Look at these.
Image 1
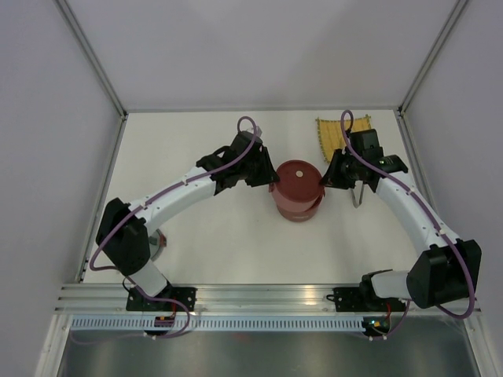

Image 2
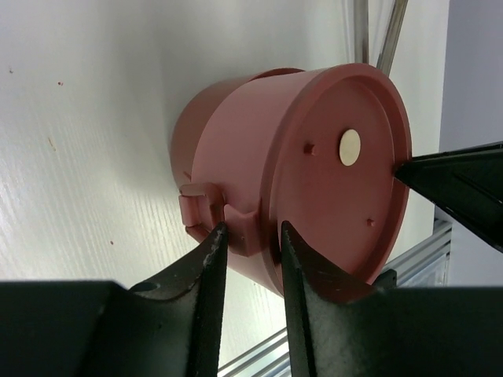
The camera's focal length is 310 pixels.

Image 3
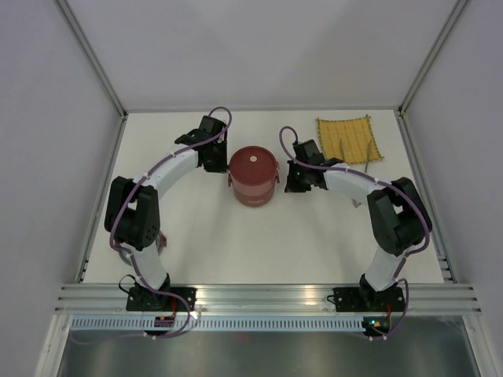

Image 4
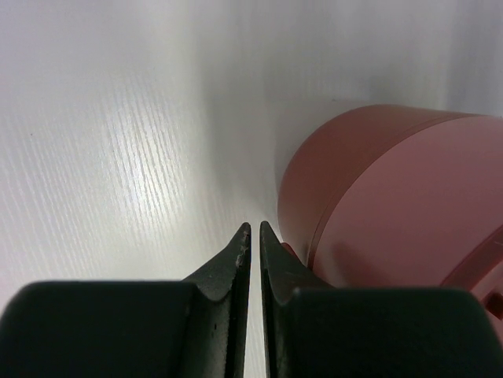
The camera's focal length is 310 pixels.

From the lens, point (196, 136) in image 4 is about 212 millimetres away.
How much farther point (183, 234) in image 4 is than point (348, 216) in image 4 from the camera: 104 millimetres.
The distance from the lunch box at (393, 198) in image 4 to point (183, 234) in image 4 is 162 millimetres.
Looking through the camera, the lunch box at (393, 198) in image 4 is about 120 millimetres away.
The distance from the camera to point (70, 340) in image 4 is 31 millimetres.
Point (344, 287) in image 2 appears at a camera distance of 73 millimetres.
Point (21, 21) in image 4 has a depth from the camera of 173 millimetres.
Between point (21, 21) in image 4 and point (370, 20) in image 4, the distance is 214 millimetres.
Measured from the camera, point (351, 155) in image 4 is 156 millimetres away.
